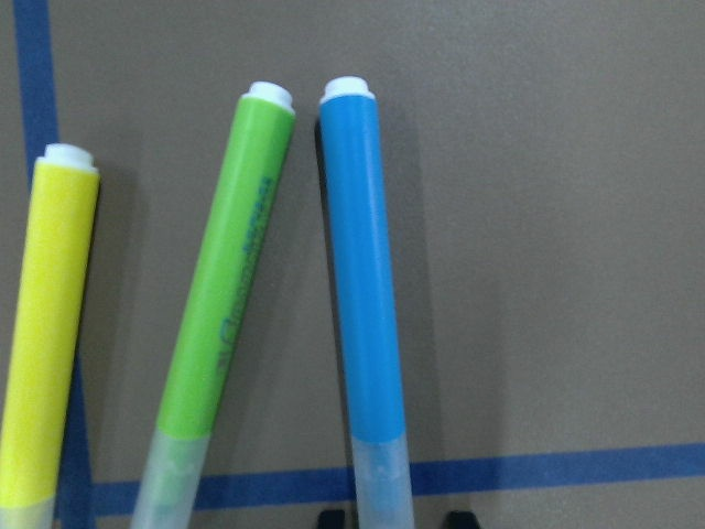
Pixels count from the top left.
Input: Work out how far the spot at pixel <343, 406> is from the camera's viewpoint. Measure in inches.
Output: I'd say 6.0 inches.
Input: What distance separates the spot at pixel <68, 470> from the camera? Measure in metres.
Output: Somewhere near 0.151 metres.
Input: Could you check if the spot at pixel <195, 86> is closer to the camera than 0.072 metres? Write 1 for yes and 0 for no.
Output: 0
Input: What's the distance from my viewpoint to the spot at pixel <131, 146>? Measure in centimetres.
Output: The depth is 15.0 centimetres.
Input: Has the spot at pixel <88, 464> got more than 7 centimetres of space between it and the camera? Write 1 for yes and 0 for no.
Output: 1
